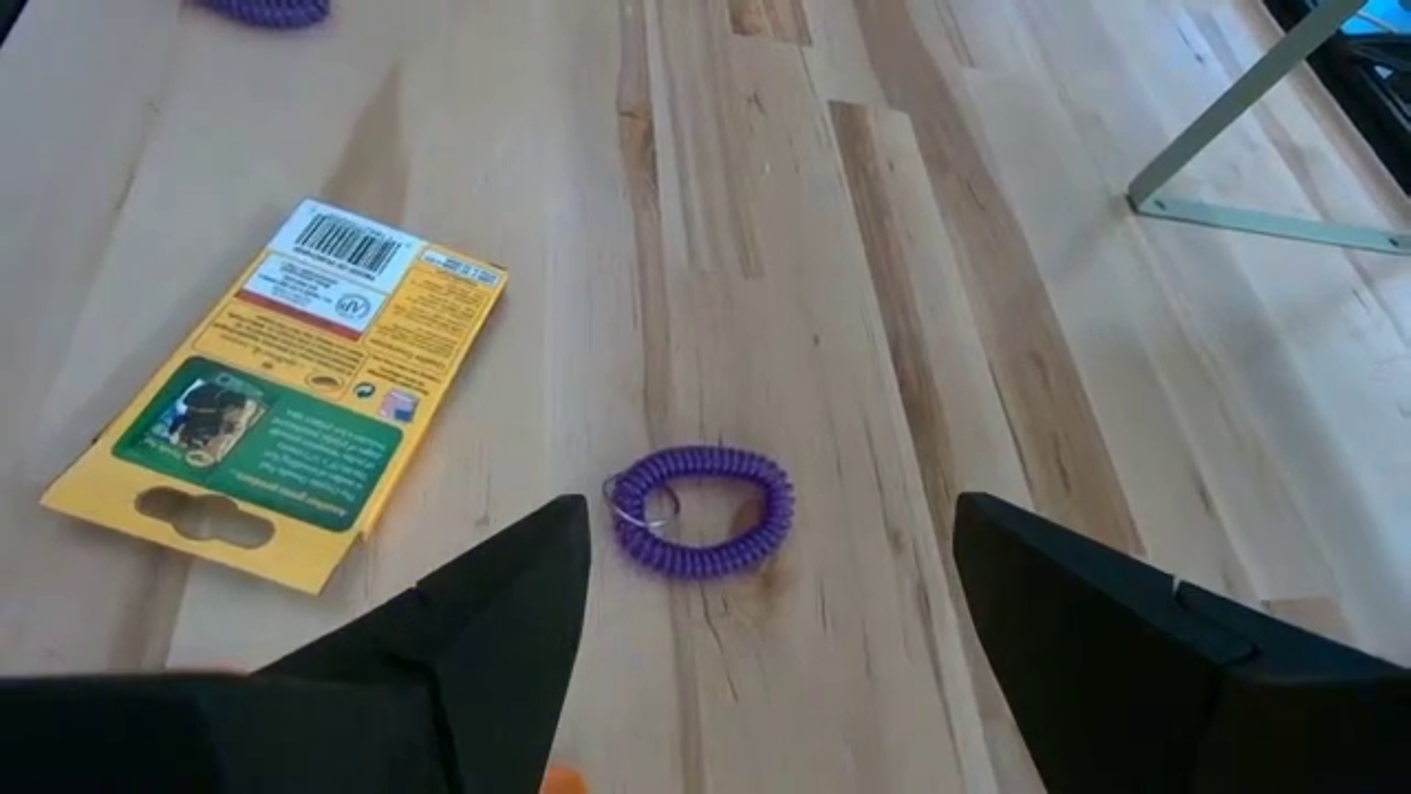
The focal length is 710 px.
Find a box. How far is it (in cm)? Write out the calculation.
Position in the image: (243, 470)
Edges: (175, 548), (441, 248)
Size in pixels = sqrt((441 - 175)**2 + (548 - 248)**2) = 401 px
Real size ~ 11.4 cm
Distance from the camera = focal length * real size / size in pixels = 710 * 11.4 / 401 = 20.2 cm
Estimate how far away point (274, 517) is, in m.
0.183
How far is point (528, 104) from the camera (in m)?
0.293
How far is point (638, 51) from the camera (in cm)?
32.8
